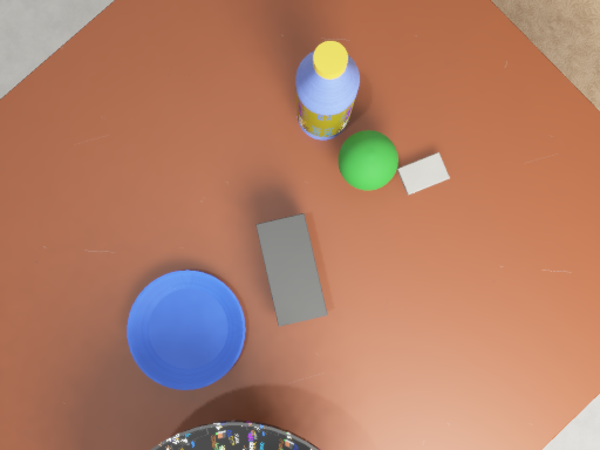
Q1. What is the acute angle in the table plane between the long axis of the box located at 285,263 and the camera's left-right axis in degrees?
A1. Around 77 deg

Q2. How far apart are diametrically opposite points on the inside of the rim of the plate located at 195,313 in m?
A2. Around 0.127 m

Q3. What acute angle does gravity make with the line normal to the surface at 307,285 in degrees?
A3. Around 0 deg

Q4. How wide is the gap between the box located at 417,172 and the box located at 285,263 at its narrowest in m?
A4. Around 0.121 m

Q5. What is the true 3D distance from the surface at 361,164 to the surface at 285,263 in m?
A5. Around 0.132 m

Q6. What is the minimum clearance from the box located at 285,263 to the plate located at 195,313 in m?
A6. Around 0.037 m

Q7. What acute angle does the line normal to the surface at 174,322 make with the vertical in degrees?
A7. Around 0 deg

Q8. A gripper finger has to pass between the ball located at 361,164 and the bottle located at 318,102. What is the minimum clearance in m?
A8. Around 0.014 m

